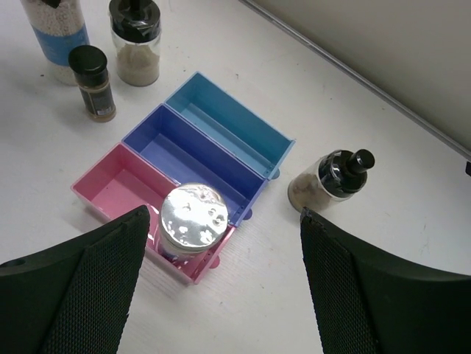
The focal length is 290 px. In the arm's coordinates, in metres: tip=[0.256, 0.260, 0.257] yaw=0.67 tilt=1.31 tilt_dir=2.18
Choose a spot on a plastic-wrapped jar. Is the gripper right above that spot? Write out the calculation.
Plastic-wrapped jar: pixel (136, 29)
Going straight down, the gripper lands at: (199, 246)
Gap right in the picture ≈ -0.089 m
Gap up in the picture ≈ 0.267 m
Picture right, in the arm's axes = (cos(yaw), sin(yaw)) = (cos(0.67), sin(0.67)) = (0.784, 0.621)
Picture up, in the arm's axes = (-sin(yaw), cos(yaw)) = (-0.621, 0.784)
Move = gap right × picture right + gap up × picture up = -0.089 × (0.784, 0.621) + 0.267 × (-0.621, 0.784) = (-0.236, 0.154) m
Target = tip + move = (0.256, 0.260) + (-0.236, 0.154) = (0.020, 0.414) m
Length of the move = √((-0.236)² + 0.154²) = 0.282 m
Lined up (within 0.02 m)? 0.282 ≥ 0.02, so no
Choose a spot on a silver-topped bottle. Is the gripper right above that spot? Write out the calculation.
Silver-topped bottle: pixel (193, 217)
Going straight down, the gripper lands at: (199, 246)
Gap right in the picture ≈ -0.006 m
Gap up in the picture ≈ 0.024 m
Picture right, in the arm's axes = (cos(yaw), sin(yaw)) = (cos(0.67), sin(0.67)) = (0.784, 0.621)
Picture up, in the arm's axes = (-sin(yaw), cos(yaw)) = (-0.621, 0.784)
Move = gap right × picture right + gap up × picture up = -0.006 × (0.784, 0.621) + 0.024 × (-0.621, 0.784) = (-0.020, 0.015) m
Target = tip + move = (0.256, 0.260) + (-0.020, 0.015) = (0.236, 0.275) m
Length of the move = √((-0.020)² + 0.015²) = 0.025 m
Lined up (within 0.02 m)? 0.025 ≥ 0.02, so no
